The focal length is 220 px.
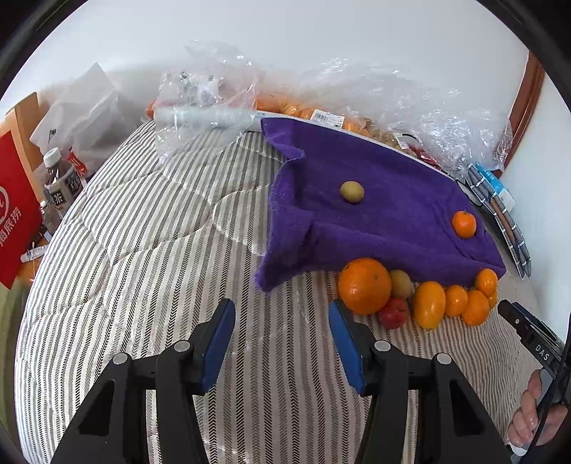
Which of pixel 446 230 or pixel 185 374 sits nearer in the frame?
pixel 185 374

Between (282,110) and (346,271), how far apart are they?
328 mm

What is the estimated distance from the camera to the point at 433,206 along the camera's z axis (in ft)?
0.877

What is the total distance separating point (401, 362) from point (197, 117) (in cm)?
28.8

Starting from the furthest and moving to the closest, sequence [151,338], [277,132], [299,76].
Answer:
1. [299,76]
2. [277,132]
3. [151,338]

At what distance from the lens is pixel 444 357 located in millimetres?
61

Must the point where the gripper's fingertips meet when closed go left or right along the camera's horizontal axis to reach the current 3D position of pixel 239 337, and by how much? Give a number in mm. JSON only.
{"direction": "left", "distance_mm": 26}

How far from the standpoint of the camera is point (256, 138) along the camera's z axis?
0.289m

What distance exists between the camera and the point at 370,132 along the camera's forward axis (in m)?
0.349

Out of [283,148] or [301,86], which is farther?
[301,86]

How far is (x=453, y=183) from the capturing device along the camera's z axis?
0.991ft

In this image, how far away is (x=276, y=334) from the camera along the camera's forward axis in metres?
0.134

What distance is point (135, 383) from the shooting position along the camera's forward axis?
0.056m

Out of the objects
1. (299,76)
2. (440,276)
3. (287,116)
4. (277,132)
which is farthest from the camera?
(299,76)

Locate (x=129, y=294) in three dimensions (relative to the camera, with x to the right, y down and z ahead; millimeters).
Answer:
(-108, 33, 125)

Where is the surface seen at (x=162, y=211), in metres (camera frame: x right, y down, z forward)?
(-0.108, -0.033, 0.177)

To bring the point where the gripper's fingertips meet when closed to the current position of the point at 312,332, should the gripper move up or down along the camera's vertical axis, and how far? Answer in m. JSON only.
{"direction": "down", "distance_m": 0.023}

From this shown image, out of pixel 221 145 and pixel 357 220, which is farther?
pixel 221 145

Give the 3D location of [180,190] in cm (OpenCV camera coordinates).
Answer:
(-10.1, -5.7, 19.8)

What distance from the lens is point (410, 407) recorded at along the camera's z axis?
108 mm

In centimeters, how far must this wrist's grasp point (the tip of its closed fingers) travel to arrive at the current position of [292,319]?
2.0

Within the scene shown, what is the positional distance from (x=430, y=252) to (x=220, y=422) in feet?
0.675

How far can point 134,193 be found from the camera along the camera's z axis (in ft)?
0.602

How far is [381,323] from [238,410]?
121 millimetres

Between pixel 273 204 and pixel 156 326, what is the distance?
11.3 cm

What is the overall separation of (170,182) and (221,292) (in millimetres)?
139

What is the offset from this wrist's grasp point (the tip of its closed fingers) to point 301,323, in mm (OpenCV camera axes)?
(13, 17, 12)
